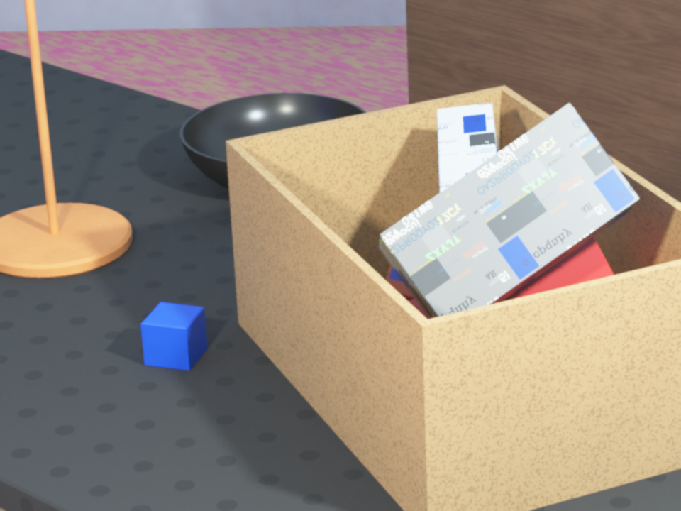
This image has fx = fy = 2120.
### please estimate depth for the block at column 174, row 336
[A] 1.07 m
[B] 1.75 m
[B] 1.75 m

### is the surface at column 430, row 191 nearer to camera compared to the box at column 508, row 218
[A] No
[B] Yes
[A] No

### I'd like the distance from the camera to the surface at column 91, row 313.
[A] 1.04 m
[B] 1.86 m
[B] 1.86 m

